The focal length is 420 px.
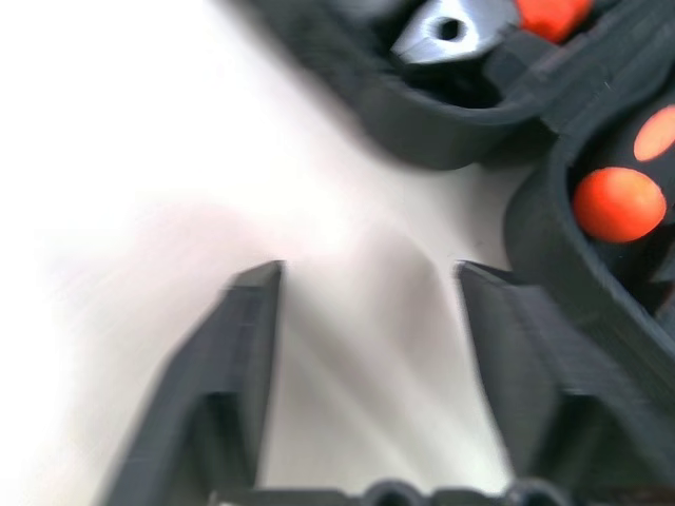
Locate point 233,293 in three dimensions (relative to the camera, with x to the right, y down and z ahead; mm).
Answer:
(-19, 7, 80)

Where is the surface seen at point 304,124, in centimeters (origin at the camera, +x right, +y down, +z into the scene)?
(-1.0, -4.1, 13.1)

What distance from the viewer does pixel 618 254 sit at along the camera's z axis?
4.83 inches

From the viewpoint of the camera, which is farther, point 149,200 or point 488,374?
point 149,200

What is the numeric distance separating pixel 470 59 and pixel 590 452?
10.4 centimetres

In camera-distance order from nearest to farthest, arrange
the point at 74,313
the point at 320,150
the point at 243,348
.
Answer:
the point at 243,348
the point at 74,313
the point at 320,150

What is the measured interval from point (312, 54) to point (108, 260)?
0.269ft

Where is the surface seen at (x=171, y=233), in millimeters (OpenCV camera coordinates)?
(-43, -6, 110)

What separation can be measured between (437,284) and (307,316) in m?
0.039

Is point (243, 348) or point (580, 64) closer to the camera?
point (243, 348)

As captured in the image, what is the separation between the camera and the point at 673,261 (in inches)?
4.28

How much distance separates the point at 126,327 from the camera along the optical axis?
101 millimetres

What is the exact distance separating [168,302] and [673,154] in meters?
0.146

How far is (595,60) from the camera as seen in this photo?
0.392 ft

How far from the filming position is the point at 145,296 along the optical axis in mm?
104

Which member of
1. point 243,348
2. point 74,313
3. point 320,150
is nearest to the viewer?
point 243,348

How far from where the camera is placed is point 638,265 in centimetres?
11.9

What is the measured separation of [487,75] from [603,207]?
5.1cm

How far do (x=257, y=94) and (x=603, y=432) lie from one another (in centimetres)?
12.3

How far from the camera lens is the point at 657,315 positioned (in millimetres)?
104

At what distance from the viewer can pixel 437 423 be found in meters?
0.108

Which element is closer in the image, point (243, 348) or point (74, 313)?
point (243, 348)

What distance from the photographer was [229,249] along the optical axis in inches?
4.39
